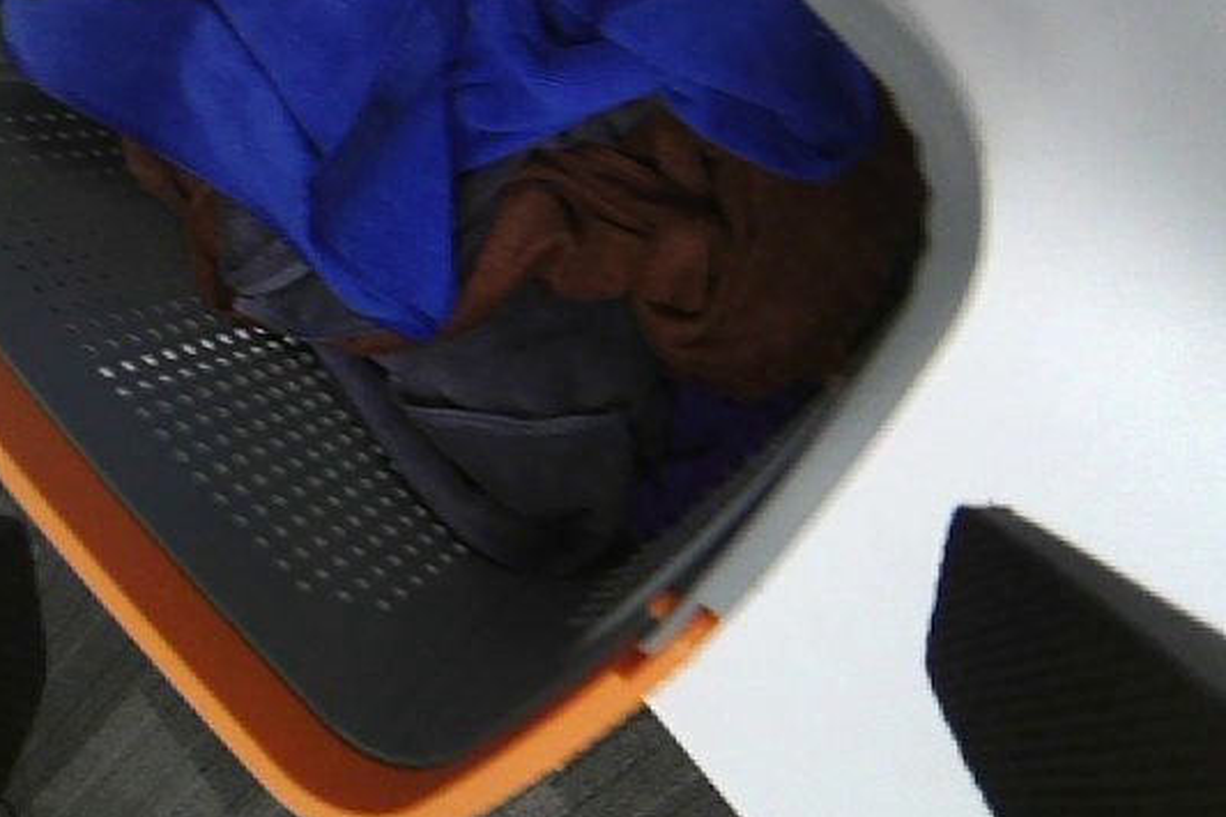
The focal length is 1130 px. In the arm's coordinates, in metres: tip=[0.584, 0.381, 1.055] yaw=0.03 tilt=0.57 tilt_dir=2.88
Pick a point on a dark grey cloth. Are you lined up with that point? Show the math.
Dark grey cloth: at (514, 417)
Spot straight below the gripper: (958, 233)
Offset right in the image ≈ -0.128 m
Offset up in the image ≈ -0.069 m
Image right, in the arm's axes = (cos(yaw), sin(yaw)) = (cos(0.03), sin(0.03)) = (1.000, 0.030)
Image up, in the arm's axes = (-sin(yaw), cos(yaw)) = (-0.030, 1.000)
Move = offset right × image right + offset up × image up = -0.128 × (1.000, 0.030) + (-0.069) × (-0.030, 1.000) = (-0.126, -0.073) m
Goal = tip + move = (0.584, 0.381) + (-0.126, -0.073) = (0.458, 0.308) m
Length of the move = √((-0.126)² + (-0.073)²) = 0.146 m
Lined up (within 0.02 m)? 0.146 ≥ 0.02, so no
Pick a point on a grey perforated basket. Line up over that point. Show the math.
Grey perforated basket: at (102, 371)
Spot straight below the gripper: (958, 233)
Offset right in the image ≈ -0.253 m
Offset up in the image ≈ -0.055 m
Image right, in the arm's axes = (cos(yaw), sin(yaw)) = (cos(0.03), sin(0.03)) = (1.000, 0.030)
Image up, in the arm's axes = (-sin(yaw), cos(yaw)) = (-0.030, 1.000)
Move = offset right × image right + offset up × image up = -0.253 × (1.000, 0.030) + (-0.055) × (-0.030, 1.000) = (-0.251, -0.063) m
Goal = tip + move = (0.584, 0.381) + (-0.251, -0.063) = (0.333, 0.318) m
Length of the move = √((-0.251)² + (-0.063)²) = 0.259 m
Lined up before moving (within 0.02 m)? 0.259 ≥ 0.02, so no
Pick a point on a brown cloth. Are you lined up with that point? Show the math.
Brown cloth: at (744, 265)
Spot straight below the gripper: (958, 233)
Offset right in the image ≈ -0.057 m
Offset up in the image ≈ -0.010 m
Image right, in the arm's axes = (cos(yaw), sin(yaw)) = (cos(0.03), sin(0.03)) = (1.000, 0.030)
Image up, in the arm's axes = (-sin(yaw), cos(yaw)) = (-0.030, 1.000)
Move = offset right × image right + offset up × image up = -0.057 × (1.000, 0.030) + (-0.010) × (-0.030, 1.000) = (-0.057, -0.012) m
Goal = tip + move = (0.584, 0.381) + (-0.057, -0.012) = (0.527, 0.369) m
Length of the move = √((-0.057)² + (-0.012)²) = 0.058 m
Lined up (within 0.02 m)? 0.058 ≥ 0.02, so no
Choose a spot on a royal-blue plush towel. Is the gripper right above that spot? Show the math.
Royal-blue plush towel: at (378, 1)
Spot straight below the gripper: (958, 233)
Offset right in the image ≈ -0.198 m
Offset up in the image ≈ 0.074 m
Image right, in the arm's axes = (cos(yaw), sin(yaw)) = (cos(0.03), sin(0.03)) = (1.000, 0.030)
Image up, in the arm's axes = (-sin(yaw), cos(yaw)) = (-0.030, 1.000)
Move = offset right × image right + offset up × image up = -0.198 × (1.000, 0.030) + 0.074 × (-0.030, 1.000) = (-0.200, 0.068) m
Goal = tip + move = (0.584, 0.381) + (-0.200, 0.068) = (0.384, 0.449) m
Length of the move = √((-0.200)² + 0.068²) = 0.211 m
Lined up (within 0.02 m)? 0.211 ≥ 0.02, so no
